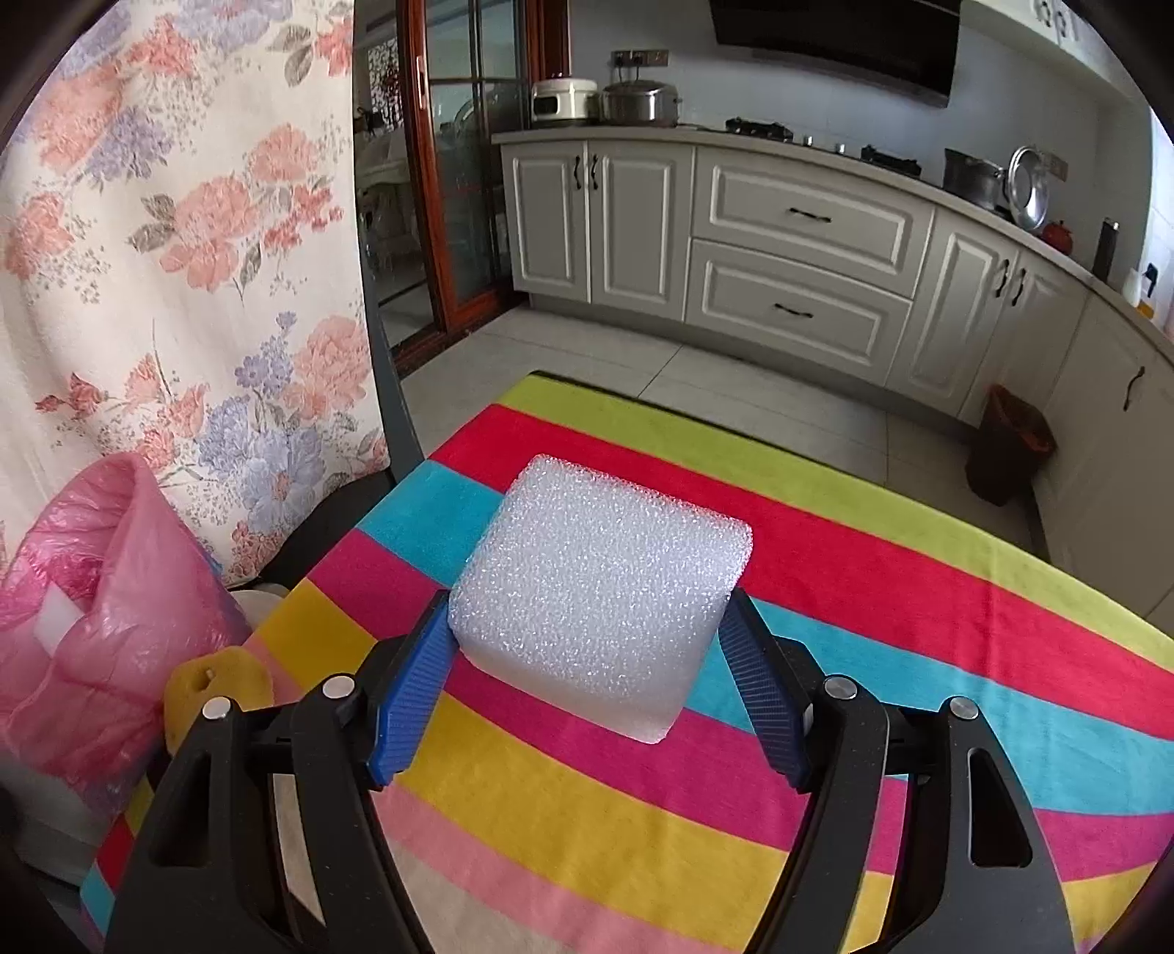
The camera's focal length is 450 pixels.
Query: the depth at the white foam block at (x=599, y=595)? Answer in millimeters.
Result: It's 110 mm away.
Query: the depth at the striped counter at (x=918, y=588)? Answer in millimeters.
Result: It's 195 mm away.
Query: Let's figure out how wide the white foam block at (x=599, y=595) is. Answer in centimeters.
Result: Maybe 6.6 cm.
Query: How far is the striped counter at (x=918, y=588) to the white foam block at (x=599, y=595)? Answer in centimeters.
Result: ~19.9 cm
